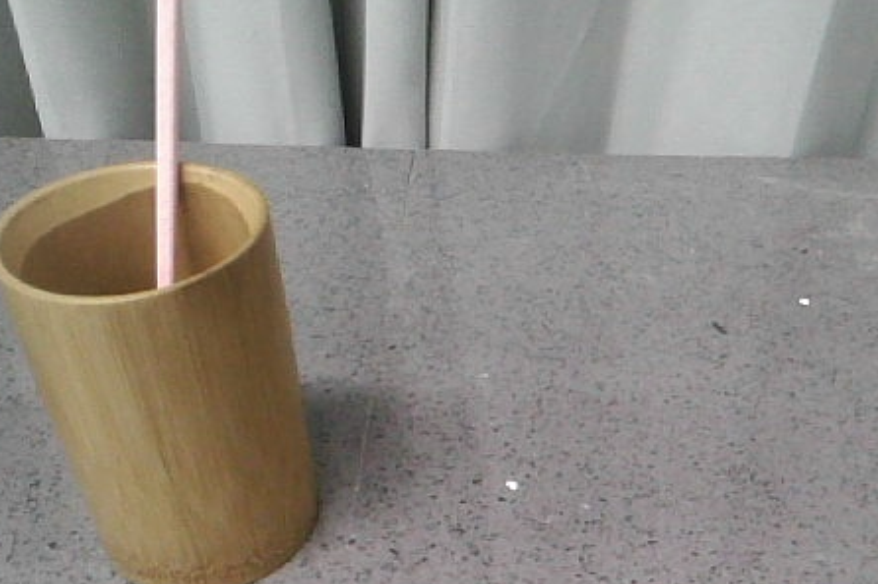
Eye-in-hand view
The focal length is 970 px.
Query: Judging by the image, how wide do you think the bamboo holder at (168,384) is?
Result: 74 mm.
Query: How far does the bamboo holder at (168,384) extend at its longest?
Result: 147 mm.
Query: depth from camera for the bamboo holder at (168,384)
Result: 281 mm.
